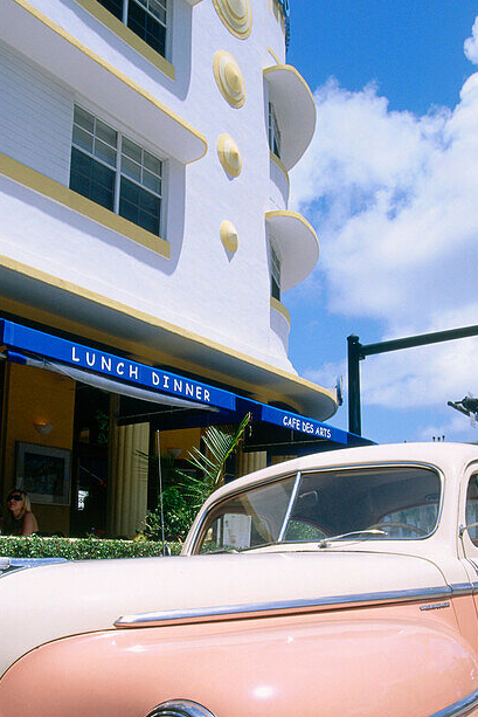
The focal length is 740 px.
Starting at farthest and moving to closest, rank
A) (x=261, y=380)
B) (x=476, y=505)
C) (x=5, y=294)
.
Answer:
1. (x=261, y=380)
2. (x=5, y=294)
3. (x=476, y=505)

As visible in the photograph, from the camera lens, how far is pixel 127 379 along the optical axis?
26.9ft

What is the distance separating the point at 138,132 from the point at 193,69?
2.16 meters

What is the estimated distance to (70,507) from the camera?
10.6 meters

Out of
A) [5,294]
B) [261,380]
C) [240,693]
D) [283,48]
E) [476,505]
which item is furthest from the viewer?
[283,48]

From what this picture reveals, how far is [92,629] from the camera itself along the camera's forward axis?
1802 mm

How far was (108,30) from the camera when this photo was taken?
1107 cm

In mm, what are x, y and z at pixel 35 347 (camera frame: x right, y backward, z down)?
(-1974, -7119, -90)

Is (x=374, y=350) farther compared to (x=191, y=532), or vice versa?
(x=374, y=350)

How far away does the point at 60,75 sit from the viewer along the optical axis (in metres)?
10.0

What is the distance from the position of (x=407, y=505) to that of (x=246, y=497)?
0.81m

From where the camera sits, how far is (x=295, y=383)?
42.3ft

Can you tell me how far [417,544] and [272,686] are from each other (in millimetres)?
1287

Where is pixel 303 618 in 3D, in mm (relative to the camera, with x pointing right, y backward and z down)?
(182, -2027, 735)

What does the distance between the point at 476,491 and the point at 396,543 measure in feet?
2.06

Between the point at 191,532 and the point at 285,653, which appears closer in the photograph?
the point at 285,653

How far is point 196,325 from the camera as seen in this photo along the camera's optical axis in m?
11.6

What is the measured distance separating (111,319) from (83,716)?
8.15 meters

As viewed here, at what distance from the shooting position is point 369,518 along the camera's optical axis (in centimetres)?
300

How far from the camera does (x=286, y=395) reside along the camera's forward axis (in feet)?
44.6

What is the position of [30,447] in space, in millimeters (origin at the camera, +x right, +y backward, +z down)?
(-2901, -10072, 1245)

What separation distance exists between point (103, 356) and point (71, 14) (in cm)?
519

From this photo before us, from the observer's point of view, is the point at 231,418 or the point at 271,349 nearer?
the point at 231,418
